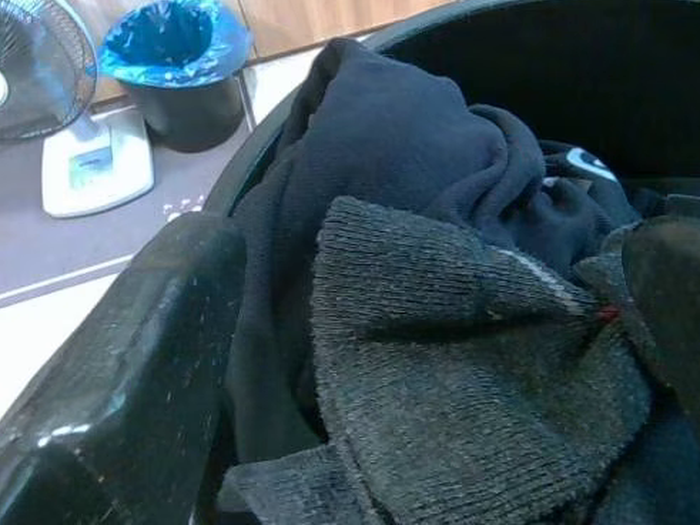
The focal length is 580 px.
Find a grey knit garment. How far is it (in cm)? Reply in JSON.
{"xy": [482, 397], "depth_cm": 12.4}
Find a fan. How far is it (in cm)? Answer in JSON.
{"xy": [9, 50], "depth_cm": 87.3}
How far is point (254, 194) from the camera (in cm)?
17.0
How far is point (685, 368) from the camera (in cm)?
8.6
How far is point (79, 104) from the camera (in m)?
1.027
